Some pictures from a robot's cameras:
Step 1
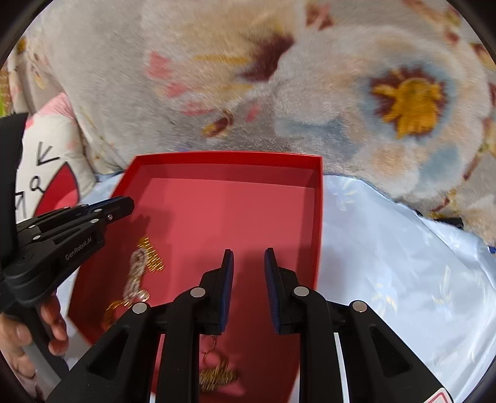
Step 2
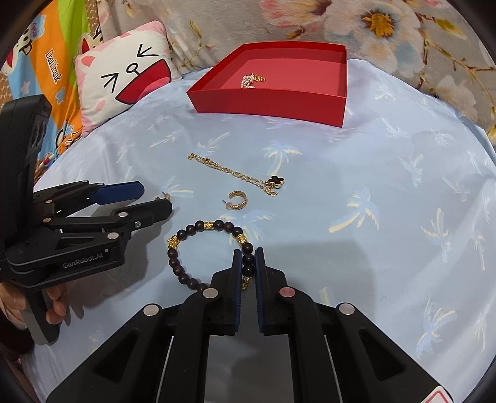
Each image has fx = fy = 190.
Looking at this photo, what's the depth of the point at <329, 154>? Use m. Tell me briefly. Roughly 0.184 m.
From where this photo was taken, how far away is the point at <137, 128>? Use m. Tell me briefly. Approximately 0.320 m.
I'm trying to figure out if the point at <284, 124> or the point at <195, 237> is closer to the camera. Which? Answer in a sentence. The point at <195, 237> sits closer.
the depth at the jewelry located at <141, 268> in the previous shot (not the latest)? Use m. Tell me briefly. Estimated at 0.185 m.
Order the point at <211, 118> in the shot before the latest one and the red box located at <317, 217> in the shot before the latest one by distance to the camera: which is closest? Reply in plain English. The red box located at <317, 217> in the shot before the latest one, it seems.
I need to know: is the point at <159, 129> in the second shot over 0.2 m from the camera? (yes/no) yes
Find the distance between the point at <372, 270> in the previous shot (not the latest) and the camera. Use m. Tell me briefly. 0.140 m or so.
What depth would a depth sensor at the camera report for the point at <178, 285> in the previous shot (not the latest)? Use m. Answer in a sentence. The point at <178, 285> in the previous shot (not the latest) sits about 0.175 m away.
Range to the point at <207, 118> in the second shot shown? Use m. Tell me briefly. Maybe 0.277 m.
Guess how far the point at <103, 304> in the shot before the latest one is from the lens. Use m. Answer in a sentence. I'd estimate 0.166 m.
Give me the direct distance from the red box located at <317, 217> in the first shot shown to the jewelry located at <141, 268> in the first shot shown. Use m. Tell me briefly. About 0.191 m, straight-line.
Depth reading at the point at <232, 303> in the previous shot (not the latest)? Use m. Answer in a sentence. That's 0.159 m.
